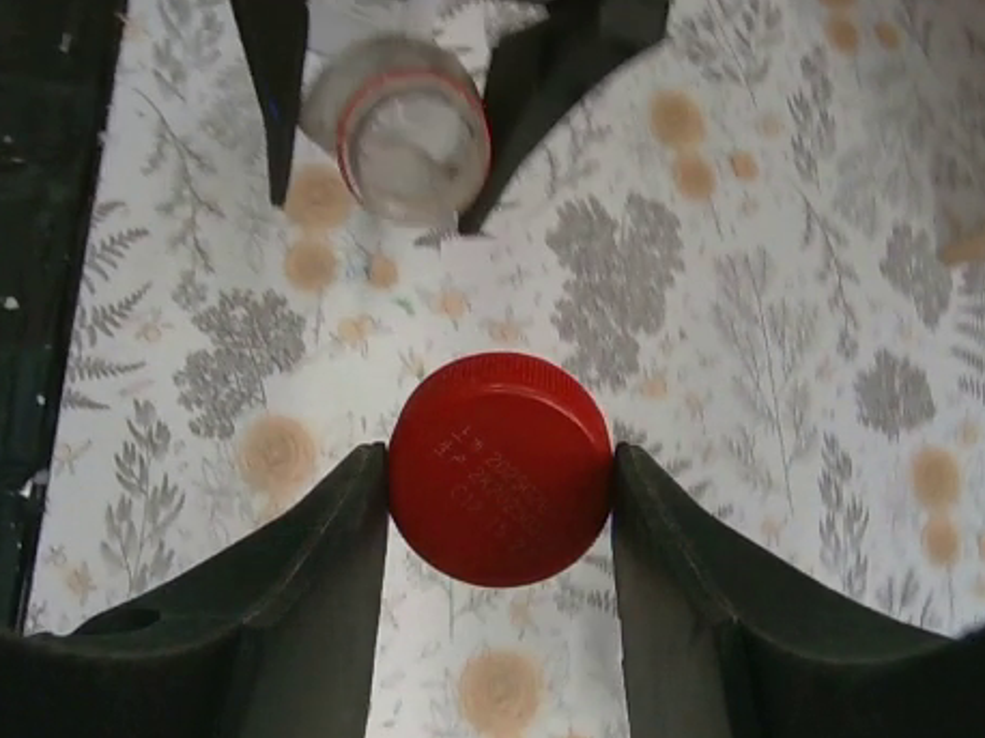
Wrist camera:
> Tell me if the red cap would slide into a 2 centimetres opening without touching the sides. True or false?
false
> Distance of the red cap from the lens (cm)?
Roughly 13.8 centimetres.
